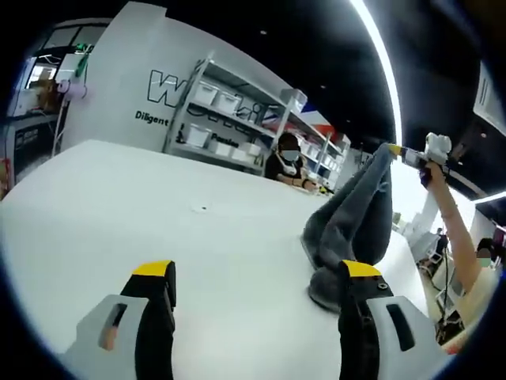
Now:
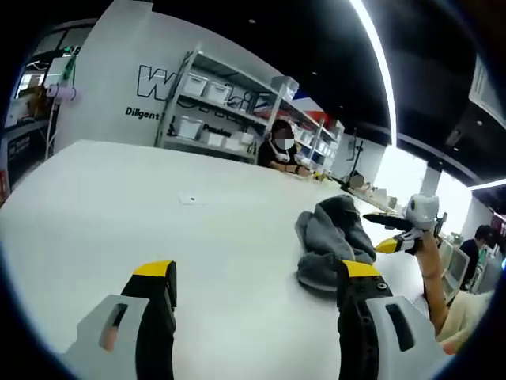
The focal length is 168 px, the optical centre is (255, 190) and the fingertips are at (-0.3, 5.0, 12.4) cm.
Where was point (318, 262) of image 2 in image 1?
[328, 278]
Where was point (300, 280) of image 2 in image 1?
[309, 295]
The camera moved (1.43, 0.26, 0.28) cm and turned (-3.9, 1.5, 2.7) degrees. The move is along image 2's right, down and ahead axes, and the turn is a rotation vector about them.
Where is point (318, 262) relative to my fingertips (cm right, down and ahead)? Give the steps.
Match in image 1: (328, 278)
Lens distortion: too large to triangulate
Depth by eye ≈ 20.2 cm
Right of the camera ≈ 8.5 cm
Down from the camera ≈ 9.8 cm
Offset = (right, down, depth) - fingertips = (8.5, 9.8, 20.2) - (-0.3, 5.0, 12.4) = (8.8, 4.8, 7.8) cm
Would closing now pinch that exact spot? no
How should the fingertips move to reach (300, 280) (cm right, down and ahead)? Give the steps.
Match in image 1: (309, 295)
Lens distortion: too large to triangulate
Depth by eye ≈ 20.8 cm
Right of the camera ≈ 6.3 cm
Down from the camera ≈ 12.8 cm
Offset = (right, down, depth) - fingertips = (6.3, 12.8, 20.8) - (-0.3, 5.0, 12.4) = (6.6, 7.8, 8.4) cm
Would closing now pinch that exact spot? no
